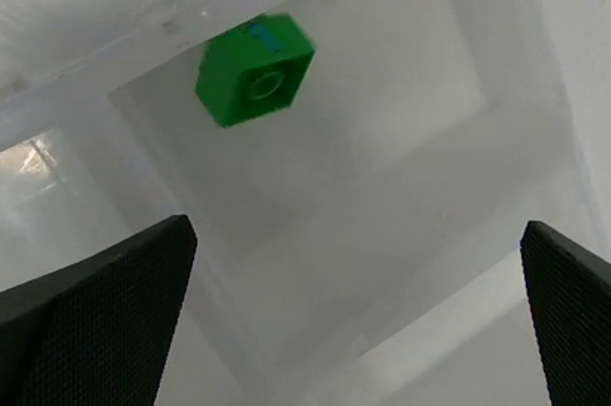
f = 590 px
If someone blew on the tray at column 538, row 96 from the side facing the middle of the photo, which way would it drift in the image, left or right? -> right
A puck slides from the tray at column 538, row 96 horizontally toward the left border of the image. Will it go over the image's central vertical line? -> yes
